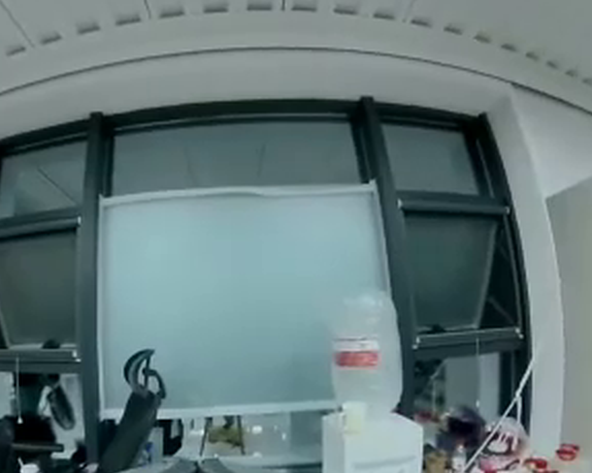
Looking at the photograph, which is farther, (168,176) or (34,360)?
(168,176)

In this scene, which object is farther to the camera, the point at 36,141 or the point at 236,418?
the point at 36,141

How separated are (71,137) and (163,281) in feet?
3.95

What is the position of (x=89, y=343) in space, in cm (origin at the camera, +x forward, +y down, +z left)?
(127.4, 51.6, 102.4)

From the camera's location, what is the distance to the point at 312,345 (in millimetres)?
1612

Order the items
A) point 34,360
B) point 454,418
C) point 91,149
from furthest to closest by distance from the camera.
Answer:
point 454,418 → point 91,149 → point 34,360

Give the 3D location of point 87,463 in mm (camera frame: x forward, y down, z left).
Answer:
(1065, 1131, 1007)

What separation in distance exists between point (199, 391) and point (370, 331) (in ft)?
3.09

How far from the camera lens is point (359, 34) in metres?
1.75

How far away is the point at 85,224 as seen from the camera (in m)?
1.44

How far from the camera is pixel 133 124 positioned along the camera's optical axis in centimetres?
179.5

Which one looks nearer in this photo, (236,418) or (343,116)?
(236,418)

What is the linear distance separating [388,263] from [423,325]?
1.725 feet

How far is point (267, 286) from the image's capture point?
5.417 ft

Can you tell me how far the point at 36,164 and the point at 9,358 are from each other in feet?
4.31

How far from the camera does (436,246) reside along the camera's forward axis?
1960mm

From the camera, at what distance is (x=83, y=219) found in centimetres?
144.6

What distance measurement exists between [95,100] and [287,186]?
1.23m

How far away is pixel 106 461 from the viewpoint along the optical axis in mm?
842

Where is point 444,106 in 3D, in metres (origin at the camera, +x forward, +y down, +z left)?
(2.156, -0.891, -1.022)

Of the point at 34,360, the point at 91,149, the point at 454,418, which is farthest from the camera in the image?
the point at 454,418

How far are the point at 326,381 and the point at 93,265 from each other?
139.9cm

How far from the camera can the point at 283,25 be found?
1.66 meters
